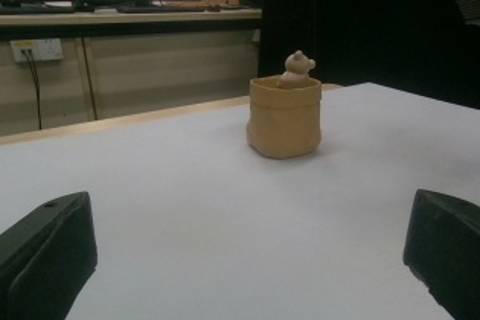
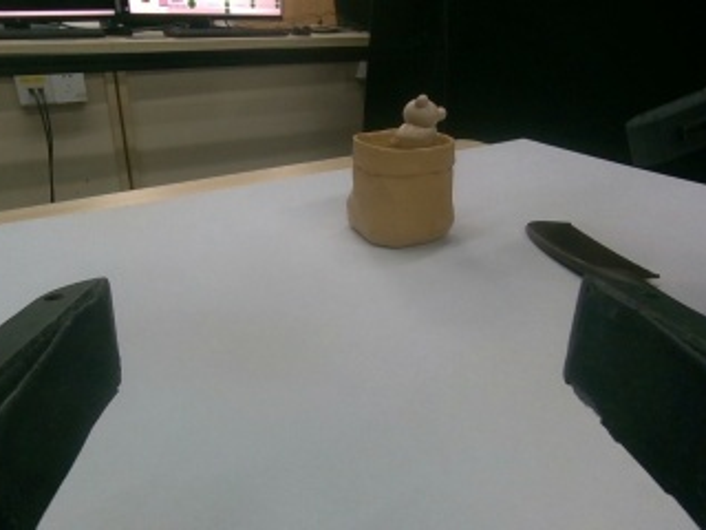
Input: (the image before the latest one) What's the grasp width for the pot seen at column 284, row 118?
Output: 7.4 centimetres
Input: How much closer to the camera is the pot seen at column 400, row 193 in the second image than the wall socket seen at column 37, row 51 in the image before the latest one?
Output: 90.4 centimetres
